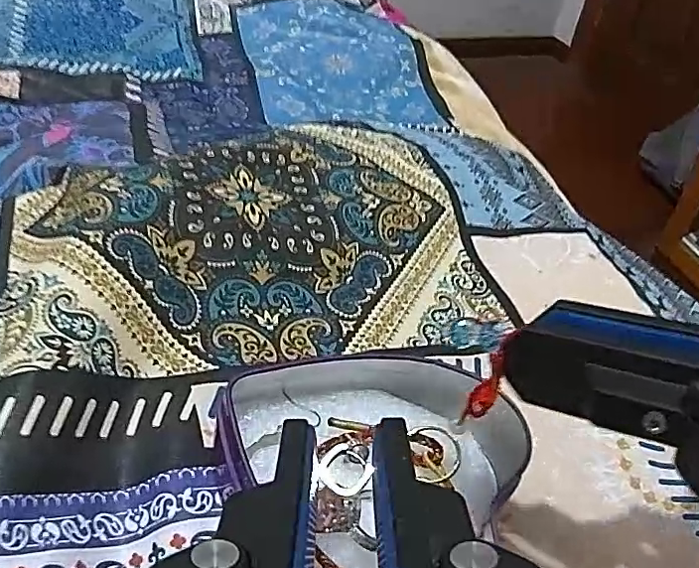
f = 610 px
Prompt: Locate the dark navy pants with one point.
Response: This photo doesn't show any dark navy pants.

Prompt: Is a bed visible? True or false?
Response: True

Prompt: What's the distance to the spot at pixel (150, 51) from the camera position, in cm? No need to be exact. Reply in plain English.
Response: The estimated depth of the spot at pixel (150, 51) from the camera is 56 cm.

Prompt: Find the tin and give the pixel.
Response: (501, 439)

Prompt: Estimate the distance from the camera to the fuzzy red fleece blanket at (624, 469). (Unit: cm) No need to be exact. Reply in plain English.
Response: I'd need a view that shows the fuzzy red fleece blanket, and this one doesn't.

